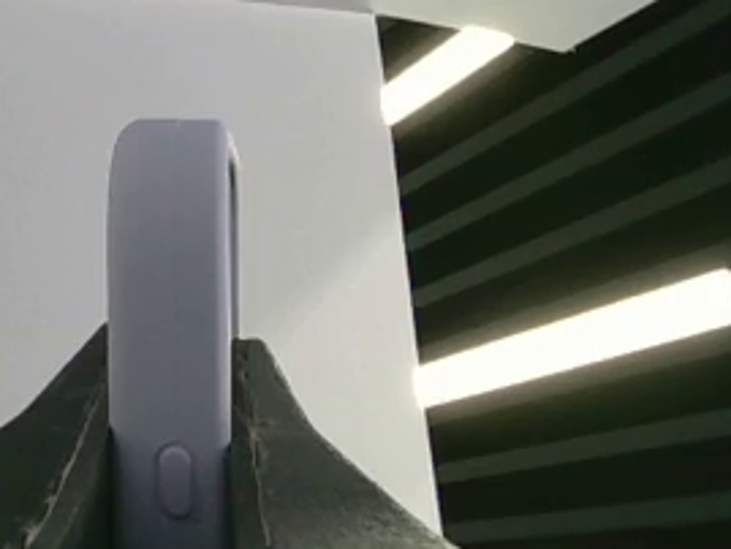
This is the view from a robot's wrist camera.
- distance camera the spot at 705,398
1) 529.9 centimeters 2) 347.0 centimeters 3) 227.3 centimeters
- 3
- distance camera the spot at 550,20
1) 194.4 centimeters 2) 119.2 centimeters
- 2
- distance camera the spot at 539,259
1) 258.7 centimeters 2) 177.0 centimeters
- 1
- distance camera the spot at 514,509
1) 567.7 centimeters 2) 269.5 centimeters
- 2
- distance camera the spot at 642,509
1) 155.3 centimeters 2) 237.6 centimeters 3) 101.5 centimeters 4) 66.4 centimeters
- 2
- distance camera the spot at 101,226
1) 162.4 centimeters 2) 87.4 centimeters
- 2
